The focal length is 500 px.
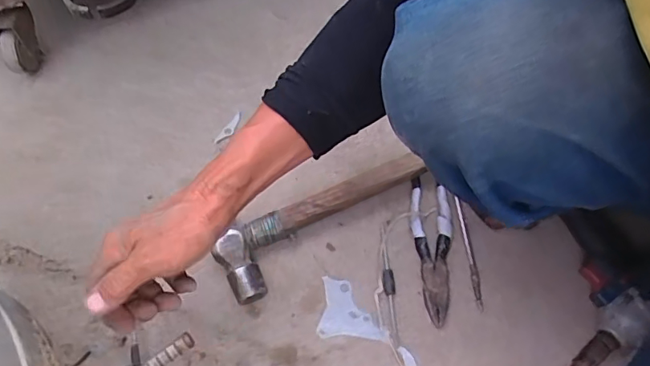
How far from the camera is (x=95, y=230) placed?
62.2 centimetres

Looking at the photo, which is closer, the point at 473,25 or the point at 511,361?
the point at 473,25

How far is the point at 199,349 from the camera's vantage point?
558 millimetres

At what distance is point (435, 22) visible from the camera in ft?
0.98

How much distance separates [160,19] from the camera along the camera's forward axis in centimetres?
73.9

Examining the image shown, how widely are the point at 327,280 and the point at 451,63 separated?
0.36 meters

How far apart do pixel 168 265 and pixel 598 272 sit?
45.6 centimetres

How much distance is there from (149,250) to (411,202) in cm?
35.4

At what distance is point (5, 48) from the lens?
0.65 metres

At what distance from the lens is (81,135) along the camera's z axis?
675mm

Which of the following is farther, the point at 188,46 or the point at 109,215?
the point at 188,46

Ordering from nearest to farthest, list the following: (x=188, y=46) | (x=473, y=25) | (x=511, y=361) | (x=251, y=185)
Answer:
(x=473, y=25) → (x=251, y=185) → (x=511, y=361) → (x=188, y=46)

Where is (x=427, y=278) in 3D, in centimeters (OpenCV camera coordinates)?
(11.9, 11.0, 58.0)

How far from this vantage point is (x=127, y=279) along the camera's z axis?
37.1cm

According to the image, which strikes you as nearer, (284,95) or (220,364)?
(284,95)

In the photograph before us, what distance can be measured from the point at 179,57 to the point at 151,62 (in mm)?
41

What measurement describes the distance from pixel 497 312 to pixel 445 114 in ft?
1.18

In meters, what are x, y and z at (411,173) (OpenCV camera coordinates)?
(0.107, -0.011, 0.618)

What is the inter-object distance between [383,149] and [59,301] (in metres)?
0.44

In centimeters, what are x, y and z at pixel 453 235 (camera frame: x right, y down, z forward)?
(15.7, 6.4, 60.8)

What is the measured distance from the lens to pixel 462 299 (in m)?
0.58

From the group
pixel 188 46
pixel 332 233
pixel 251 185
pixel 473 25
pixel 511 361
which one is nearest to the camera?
pixel 473 25

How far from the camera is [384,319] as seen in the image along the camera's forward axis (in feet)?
1.86
